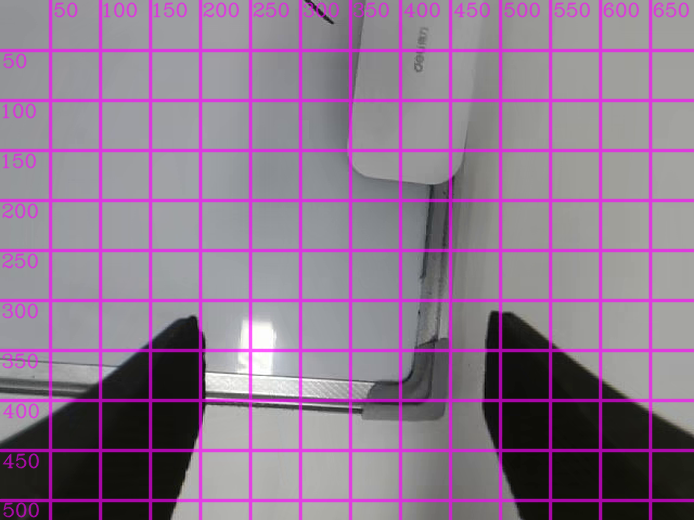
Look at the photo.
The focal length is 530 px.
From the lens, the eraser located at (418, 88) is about 28.6 centimetres away.
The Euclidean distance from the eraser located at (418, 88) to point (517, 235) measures 10.5 centimetres.
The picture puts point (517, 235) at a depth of 31.4 centimetres.
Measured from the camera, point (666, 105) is 31.7 centimetres away.
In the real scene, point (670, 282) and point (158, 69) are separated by 32.2 centimetres, point to point.
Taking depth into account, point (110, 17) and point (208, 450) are 24.8 centimetres apart.
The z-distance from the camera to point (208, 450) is 30.8 centimetres.
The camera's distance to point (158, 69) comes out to 29.5 centimetres.
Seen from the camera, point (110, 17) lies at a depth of 29.3 centimetres.
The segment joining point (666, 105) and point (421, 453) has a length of 25.2 centimetres.
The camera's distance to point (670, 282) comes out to 32.2 centimetres.
